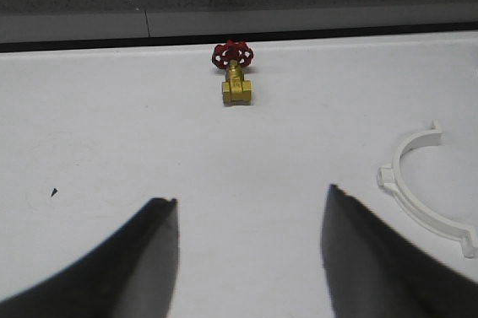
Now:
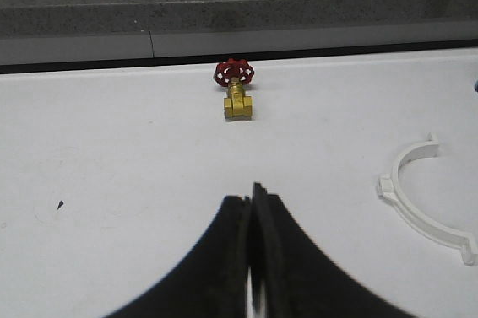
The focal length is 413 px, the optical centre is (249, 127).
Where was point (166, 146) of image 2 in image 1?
[163, 131]
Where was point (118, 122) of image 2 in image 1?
[113, 106]
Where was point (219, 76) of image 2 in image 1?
[218, 58]
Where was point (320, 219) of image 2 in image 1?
[319, 210]
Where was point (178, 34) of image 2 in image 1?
[175, 13]
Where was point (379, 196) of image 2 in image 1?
[379, 187]
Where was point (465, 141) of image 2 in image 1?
[469, 129]
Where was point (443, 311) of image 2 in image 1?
hidden
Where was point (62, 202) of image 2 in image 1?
[55, 190]
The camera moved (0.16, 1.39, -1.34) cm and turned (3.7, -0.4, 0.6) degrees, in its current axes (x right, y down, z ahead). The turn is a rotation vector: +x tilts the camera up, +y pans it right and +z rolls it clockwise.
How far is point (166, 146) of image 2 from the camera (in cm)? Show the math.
Same point in image 1: (163, 131)
Lens distortion: small
With the camera's turn undone = (163, 131) rotated by (-3.7, 0.4, -0.6) degrees = (166, 159)
Parallax in y = 159 − 146 = 13 px
Pixels from centre = 159 − 127 = 32 px
Depth = (focal length × move down − pixels from centre × move ahead) ÷ parallax = (413 × 1.39 − 32 × (-1.34)) ÷ 13 = (574.07 − (-42.88)) ÷ 13 = 616.95 ÷ 13 = 47.5 cm
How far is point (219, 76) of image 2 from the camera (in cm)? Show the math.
Same point in image 1: (218, 58)
Lens distortion: small
With the camera's turn undone = (218, 58) rotated by (-3.7, 0.4, -0.6) degrees = (221, 85)
Parallax in y = 85 − 76 = 9 px, too small to triangulate
Depth ≈ 53.5 cm
